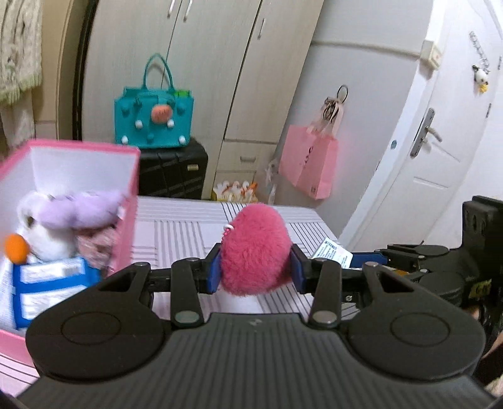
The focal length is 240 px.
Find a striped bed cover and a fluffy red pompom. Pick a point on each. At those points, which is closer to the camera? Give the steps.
Striped bed cover: at (176, 232), depth ≈ 34.5 cm
Fluffy red pompom: at (254, 248), depth ≈ 13.5 cm
Comparison: 13.5 < 34.5
Closer: fluffy red pompom
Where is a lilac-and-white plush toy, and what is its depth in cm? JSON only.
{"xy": [63, 220], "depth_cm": 17.9}
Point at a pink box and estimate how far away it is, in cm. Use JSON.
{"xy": [125, 195], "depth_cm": 21.5}
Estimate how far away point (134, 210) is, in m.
0.31
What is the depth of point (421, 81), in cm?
60.7
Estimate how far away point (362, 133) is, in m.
0.83
